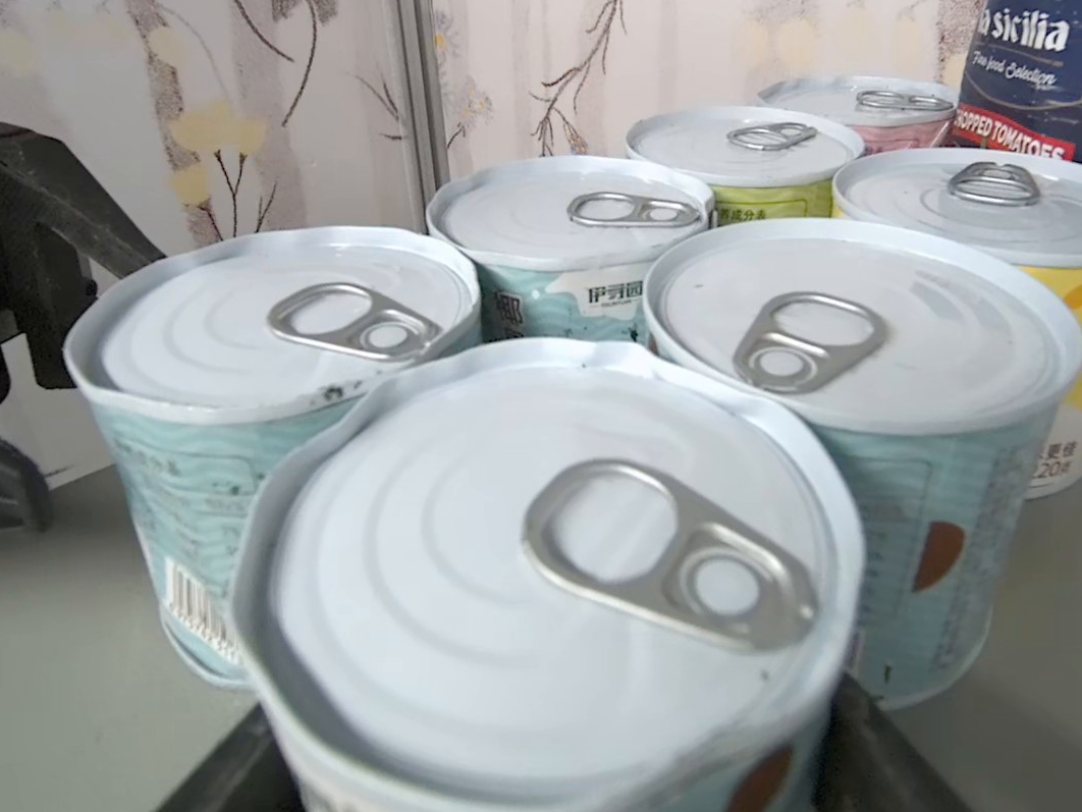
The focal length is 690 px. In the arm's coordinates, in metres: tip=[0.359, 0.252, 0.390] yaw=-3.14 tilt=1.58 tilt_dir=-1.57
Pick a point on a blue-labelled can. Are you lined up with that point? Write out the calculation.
Blue-labelled can: pixel (923, 353)
Where the gripper would land if it went straight down: (552, 715)
Error right in the image ~ 0.063 m
Error up in the image ~ 0.039 m
Image right, in the arm's axes = (cos(yaw), sin(yaw)) = (cos(-3.14), sin(-3.14)) = (-1.000, -0.002)
Image up, in the arm's axes = (-sin(yaw), cos(yaw)) = (0.002, -1.000)
Move = error right * image right + error up * image up = 0.063 * (-1.000, -0.002) + 0.039 * (0.002, -1.000) = (-0.063, -0.039) m
Target = tip + move = (0.359, 0.252) + (-0.063, -0.039) = (0.296, 0.213) m
Distance to move = sqrt((-0.063)**2 + (-0.039)**2) = 0.074 m
Lined up (within 0.02 m)? 0.074 >= 0.02, so no
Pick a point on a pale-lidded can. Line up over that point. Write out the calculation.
Pale-lidded can: pixel (230, 348)
Where the gripper would land if it went straight down: (552, 715)
Error right in the image ~ -0.057 m
Error up in the image ~ 0.047 m
Image right, in the arm's axes = (cos(yaw), sin(yaw)) = (cos(-3.14), sin(-3.14)) = (-1.000, -0.002)
Image up, in the arm's axes = (-sin(yaw), cos(yaw)) = (0.002, -1.000)
Move = error right * image right + error up * image up = -0.057 * (-1.000, -0.002) + 0.047 * (0.002, -1.000) = (0.057, -0.047) m
Target = tip + move = (0.359, 0.252) + (0.057, -0.047) = (0.416, 0.205) m
Distance to move = sqrt(0.057**2 + (-0.047)**2) = 0.074 m
Lined up already (within 0.02 m)? 0.074 >= 0.02, so no
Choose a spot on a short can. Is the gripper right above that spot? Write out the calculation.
Short can: pixel (767, 157)
Where the gripper would land if it went straight down: (552, 715)
Error right in the image ~ 0.068 m
Error up in the image ~ 0.153 m
Image right, in the arm's axes = (cos(yaw), sin(yaw)) = (cos(-3.14), sin(-3.14)) = (-1.000, -0.002)
Image up, in the arm's axes = (-sin(yaw), cos(yaw)) = (0.002, -1.000)
Move = error right * image right + error up * image up = 0.068 * (-1.000, -0.002) + 0.153 * (0.002, -1.000) = (-0.068, -0.153) m
Target = tip + move = (0.359, 0.252) + (-0.068, -0.153) = (0.291, 0.099) m
Distance to move = sqrt((-0.068)**2 + (-0.153)**2) = 0.167 m
Lined up (within 0.02 m)? 0.167 >= 0.02, so no
